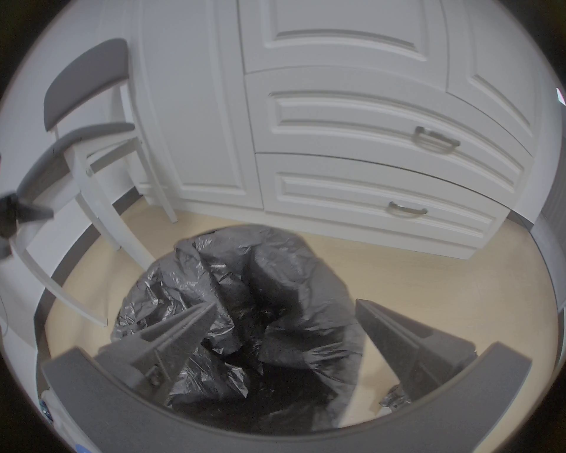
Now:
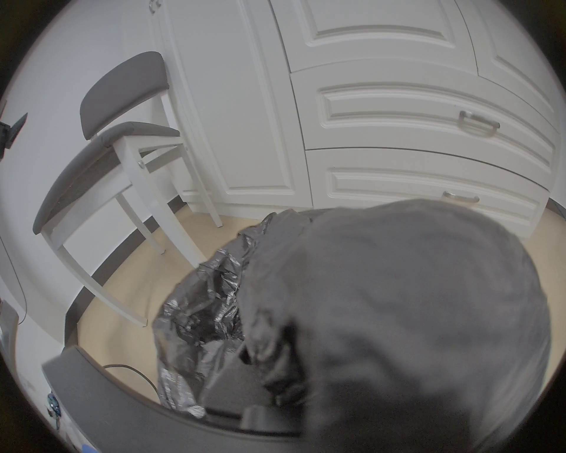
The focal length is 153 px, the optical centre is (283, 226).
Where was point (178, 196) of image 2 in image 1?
[134, 188]
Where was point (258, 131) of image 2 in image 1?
[211, 130]
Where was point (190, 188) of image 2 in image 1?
[145, 180]
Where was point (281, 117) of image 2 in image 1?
[233, 118]
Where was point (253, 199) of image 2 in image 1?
[207, 196]
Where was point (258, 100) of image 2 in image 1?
[212, 98]
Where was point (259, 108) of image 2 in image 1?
[213, 107]
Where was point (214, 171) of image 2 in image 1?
[169, 166]
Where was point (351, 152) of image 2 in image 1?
[300, 158]
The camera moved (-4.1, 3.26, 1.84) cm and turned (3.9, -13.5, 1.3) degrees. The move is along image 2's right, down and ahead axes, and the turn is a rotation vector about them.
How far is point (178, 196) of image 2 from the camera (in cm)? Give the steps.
Same point in image 1: (134, 188)
Lens distortion: too large to triangulate
Depth by eye ≈ 96.3 cm
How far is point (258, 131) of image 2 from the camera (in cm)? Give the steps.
Same point in image 1: (211, 130)
Lens distortion: too large to triangulate
Depth by eye ≈ 36.9 cm
